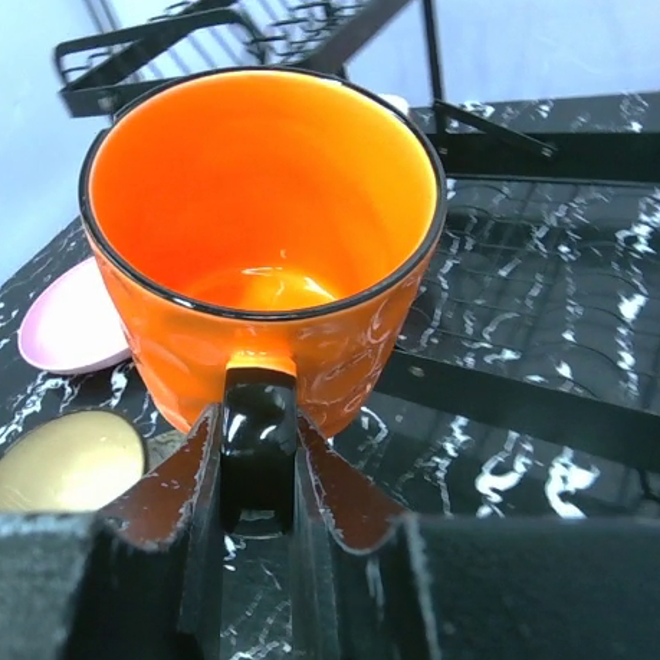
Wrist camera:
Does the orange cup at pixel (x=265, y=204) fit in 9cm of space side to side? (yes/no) yes
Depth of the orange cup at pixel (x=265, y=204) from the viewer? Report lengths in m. Looks like 0.182m.
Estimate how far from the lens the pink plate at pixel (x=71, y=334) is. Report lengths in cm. Roughly 61.5cm from the viewpoint.
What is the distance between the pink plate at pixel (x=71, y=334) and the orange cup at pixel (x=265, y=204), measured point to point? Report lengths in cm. Estimated: 48.3cm.
